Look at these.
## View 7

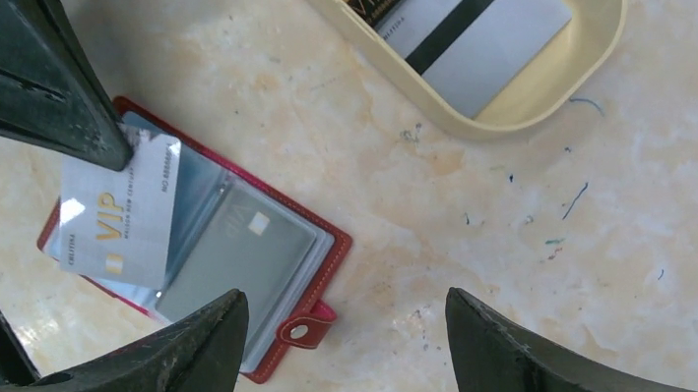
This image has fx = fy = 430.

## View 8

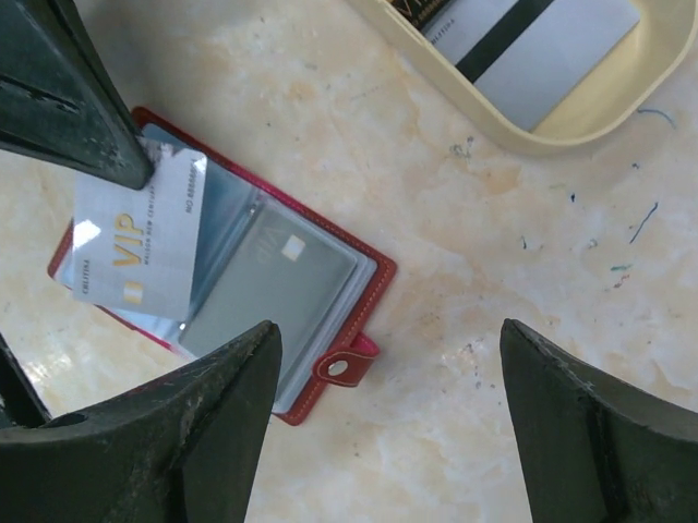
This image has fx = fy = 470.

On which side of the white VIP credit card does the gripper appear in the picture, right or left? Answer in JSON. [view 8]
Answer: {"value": "right"}
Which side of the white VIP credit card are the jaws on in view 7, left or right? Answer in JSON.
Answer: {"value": "right"}
